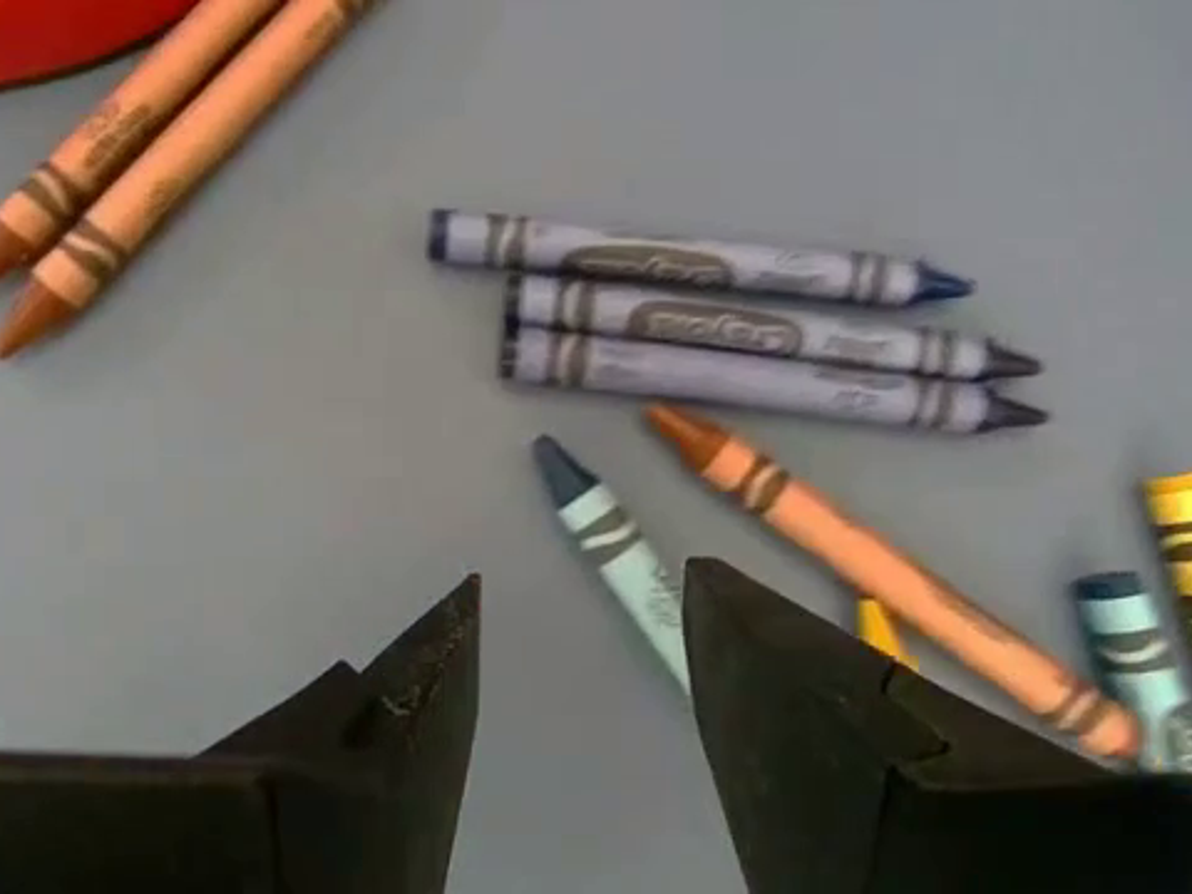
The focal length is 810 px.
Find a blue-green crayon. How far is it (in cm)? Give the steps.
Pixel: (1118, 612)
Edge pixels: (1114, 692), (1180, 663)
Size in pixels = √((1180 - 1114)² + (692 - 663)²) = 72 px
True size ≈ 1.1 cm
Distance = focal length × true size / size in pixels = 810 × 1.1 / 72 = 12.4 cm
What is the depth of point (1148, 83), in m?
0.148
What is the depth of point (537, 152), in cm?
13.8
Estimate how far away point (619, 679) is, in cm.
12.6
